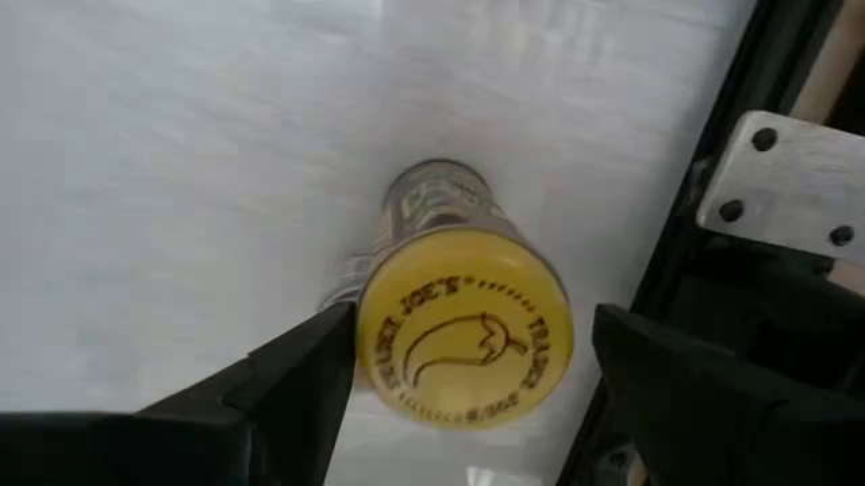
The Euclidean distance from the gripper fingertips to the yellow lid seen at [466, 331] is 2 cm.
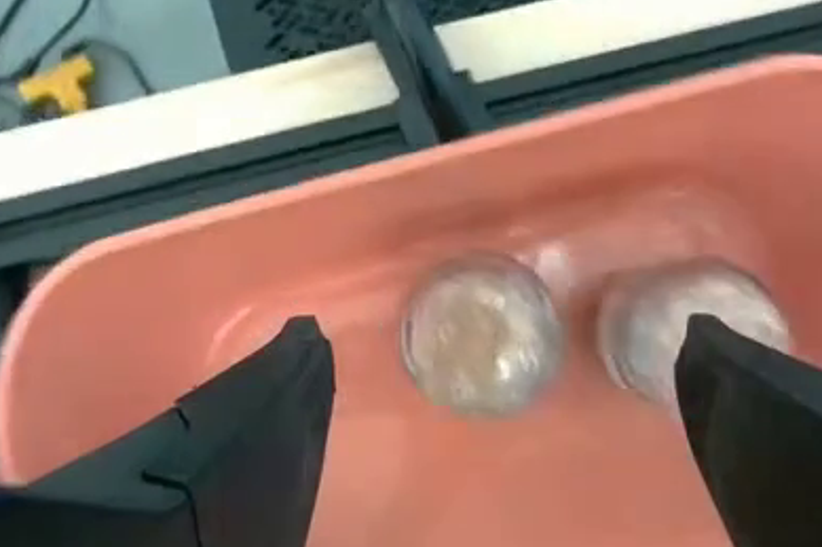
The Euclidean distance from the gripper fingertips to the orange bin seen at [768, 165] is 10 cm.
